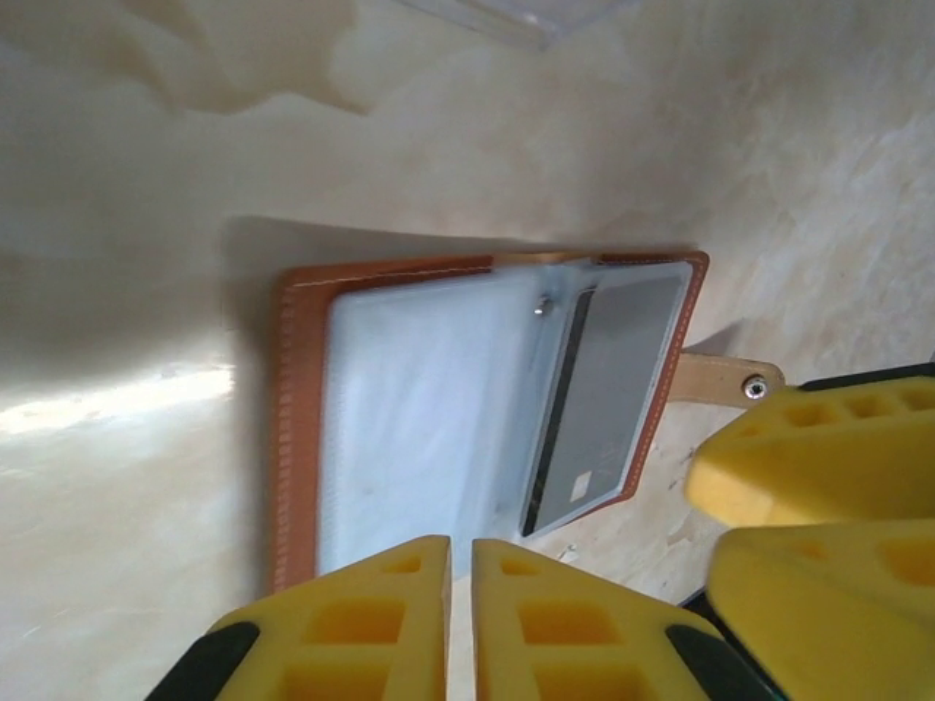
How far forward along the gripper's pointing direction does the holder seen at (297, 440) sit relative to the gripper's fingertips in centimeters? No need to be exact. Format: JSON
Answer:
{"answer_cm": 3}
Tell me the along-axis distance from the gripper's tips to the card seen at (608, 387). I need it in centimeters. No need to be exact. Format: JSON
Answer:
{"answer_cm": 9}
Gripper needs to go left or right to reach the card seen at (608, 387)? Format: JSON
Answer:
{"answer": "right"}
